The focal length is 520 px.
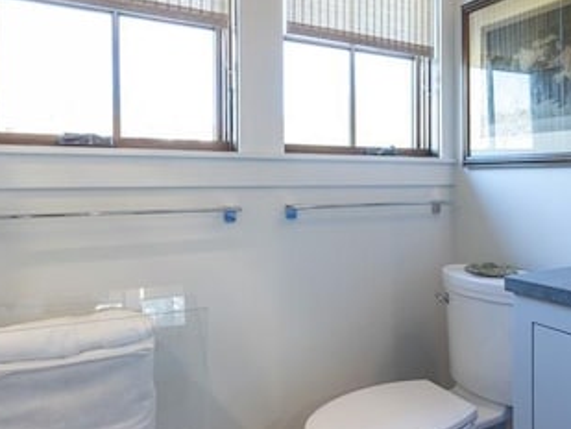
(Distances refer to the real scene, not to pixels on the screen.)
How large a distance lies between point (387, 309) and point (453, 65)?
105 centimetres

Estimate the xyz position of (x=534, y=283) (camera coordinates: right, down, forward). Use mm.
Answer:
(526, 149, 1031)

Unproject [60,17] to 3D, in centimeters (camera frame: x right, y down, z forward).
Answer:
(-63, -58, 167)

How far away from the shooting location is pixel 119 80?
1.74 metres

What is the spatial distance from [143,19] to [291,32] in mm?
473

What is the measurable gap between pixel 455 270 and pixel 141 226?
1.01m

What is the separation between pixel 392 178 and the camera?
2016 millimetres

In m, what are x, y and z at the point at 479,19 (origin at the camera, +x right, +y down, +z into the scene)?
(0.76, -0.77, 1.91)

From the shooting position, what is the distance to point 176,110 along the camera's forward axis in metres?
1.80

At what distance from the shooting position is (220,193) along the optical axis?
1794 millimetres

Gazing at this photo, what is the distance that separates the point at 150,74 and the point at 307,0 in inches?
23.7

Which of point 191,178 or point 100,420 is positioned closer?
point 100,420

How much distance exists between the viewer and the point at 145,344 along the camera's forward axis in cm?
147

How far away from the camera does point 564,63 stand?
154 centimetres

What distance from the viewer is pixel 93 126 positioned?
1723 millimetres

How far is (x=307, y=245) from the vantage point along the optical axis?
1910 mm

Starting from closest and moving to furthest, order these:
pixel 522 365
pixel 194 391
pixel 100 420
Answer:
1. pixel 522 365
2. pixel 100 420
3. pixel 194 391

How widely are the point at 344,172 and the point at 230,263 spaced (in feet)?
1.69

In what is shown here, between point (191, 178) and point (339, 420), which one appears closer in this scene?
point (339, 420)

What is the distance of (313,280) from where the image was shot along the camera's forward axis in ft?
6.32

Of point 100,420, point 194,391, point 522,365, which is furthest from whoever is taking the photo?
point 194,391

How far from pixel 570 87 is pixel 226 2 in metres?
1.17

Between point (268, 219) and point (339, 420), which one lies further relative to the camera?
point (268, 219)
